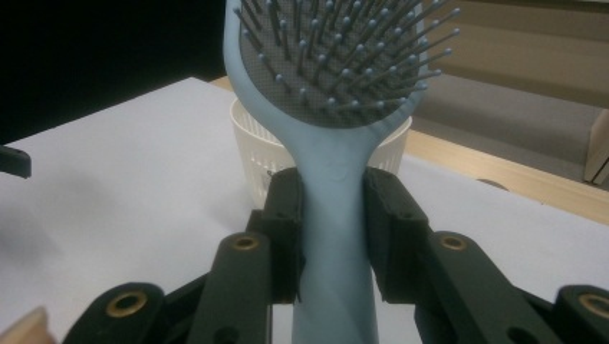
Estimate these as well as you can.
The vector from the spot at pixel (x=259, y=39) to the basket at (x=253, y=154) has a length of 16.7 centimetres.
In the comparison between the spot at pixel (x=545, y=156) and the spot at pixel (x=16, y=307), the closer to the camera is the spot at pixel (x=16, y=307).
The vector from the spot at pixel (x=16, y=307) to the spot at pixel (x=138, y=16) has a length of 65.5 centimetres.
From the look of it, the basket at (x=253, y=154) is 25.7 centimetres from the camera.
The spot at pixel (x=102, y=166) is at a depth of 39.0 centimetres.
The spot at pixel (x=259, y=39) lies at roughly 9.4 centimetres from the camera.
